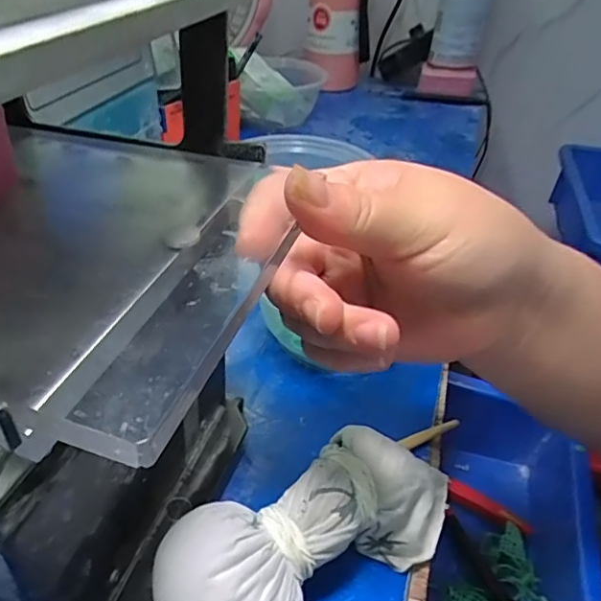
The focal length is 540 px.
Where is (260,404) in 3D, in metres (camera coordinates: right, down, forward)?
(-0.024, 0.062, 0.311)

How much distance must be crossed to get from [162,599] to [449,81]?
2.533 feet

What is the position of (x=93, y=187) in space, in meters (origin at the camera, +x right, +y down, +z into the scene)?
(-0.076, -0.041, 0.192)

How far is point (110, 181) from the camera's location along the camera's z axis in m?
0.20

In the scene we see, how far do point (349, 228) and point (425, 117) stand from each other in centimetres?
59.8

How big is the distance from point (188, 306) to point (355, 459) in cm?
12.9

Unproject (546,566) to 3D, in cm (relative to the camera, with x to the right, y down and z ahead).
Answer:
(17.1, 18.7, 38.8)

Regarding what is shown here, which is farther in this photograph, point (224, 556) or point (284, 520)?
point (284, 520)

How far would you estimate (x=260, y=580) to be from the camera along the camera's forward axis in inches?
7.41

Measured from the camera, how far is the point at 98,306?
133mm

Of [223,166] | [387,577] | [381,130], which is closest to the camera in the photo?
[223,166]

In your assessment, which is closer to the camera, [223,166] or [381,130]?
[223,166]

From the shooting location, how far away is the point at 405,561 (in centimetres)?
24.3

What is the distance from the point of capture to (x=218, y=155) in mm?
210

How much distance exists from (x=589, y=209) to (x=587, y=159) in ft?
0.24

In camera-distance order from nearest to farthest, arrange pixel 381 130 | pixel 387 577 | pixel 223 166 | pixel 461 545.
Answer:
pixel 223 166
pixel 387 577
pixel 461 545
pixel 381 130

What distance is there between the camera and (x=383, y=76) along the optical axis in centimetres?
83.0

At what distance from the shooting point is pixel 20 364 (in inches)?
4.59

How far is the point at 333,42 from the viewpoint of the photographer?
0.78m

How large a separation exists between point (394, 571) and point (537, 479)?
0.25 meters

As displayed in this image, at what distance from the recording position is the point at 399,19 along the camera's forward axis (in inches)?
35.56

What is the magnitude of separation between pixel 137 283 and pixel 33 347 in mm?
32

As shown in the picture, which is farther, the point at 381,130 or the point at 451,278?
the point at 381,130
